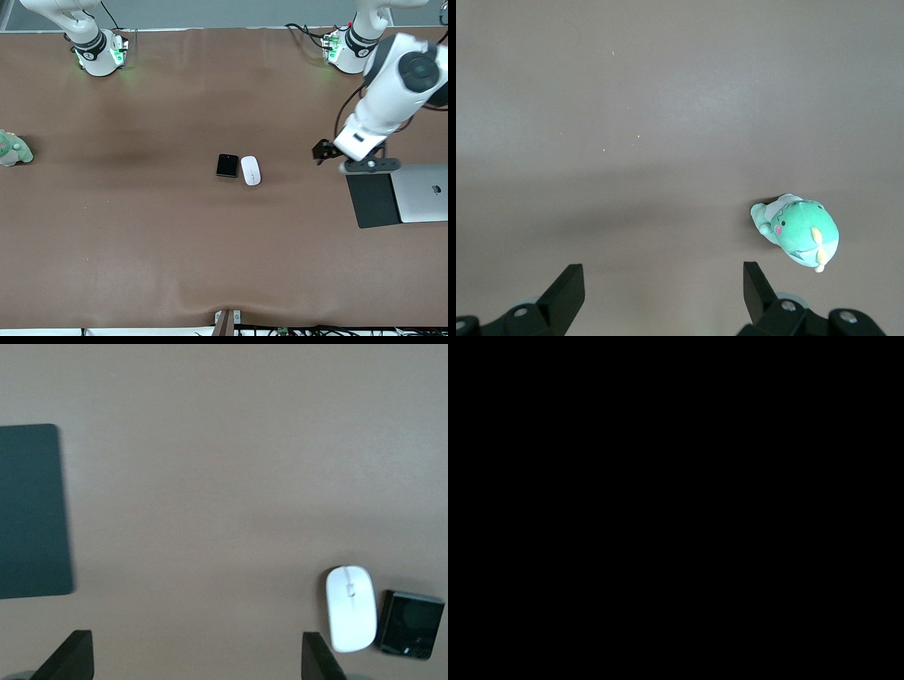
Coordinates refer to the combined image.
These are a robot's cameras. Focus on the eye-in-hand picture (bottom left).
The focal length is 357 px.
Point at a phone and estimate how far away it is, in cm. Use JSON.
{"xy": [411, 624], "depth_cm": 46.1}
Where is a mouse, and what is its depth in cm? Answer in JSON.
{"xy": [352, 608], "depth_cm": 43.8}
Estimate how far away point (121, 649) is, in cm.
45.0
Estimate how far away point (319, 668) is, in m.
0.12
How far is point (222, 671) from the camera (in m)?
0.46
